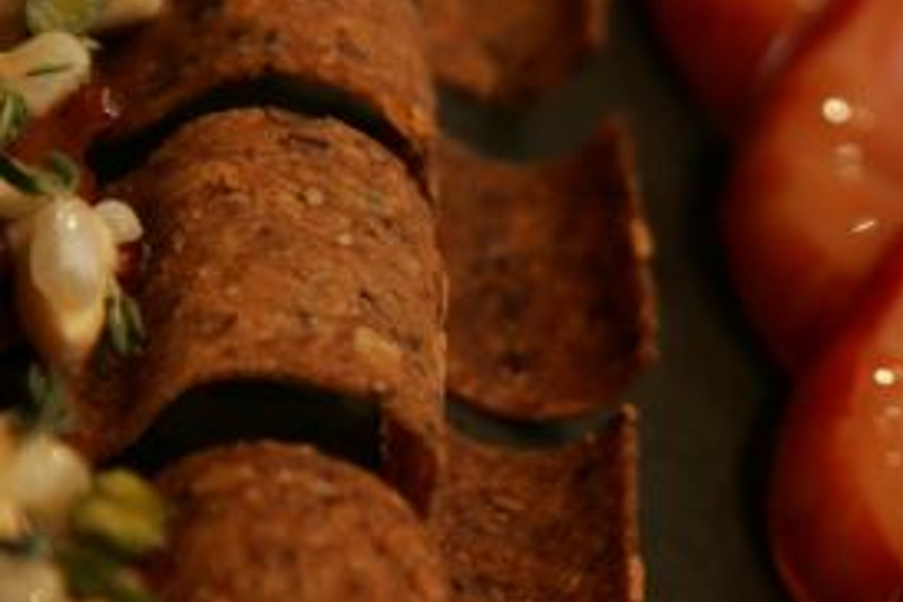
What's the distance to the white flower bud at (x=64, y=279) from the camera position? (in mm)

303 mm

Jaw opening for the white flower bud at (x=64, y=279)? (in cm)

0.7 cm

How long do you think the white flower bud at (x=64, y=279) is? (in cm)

1.2 cm

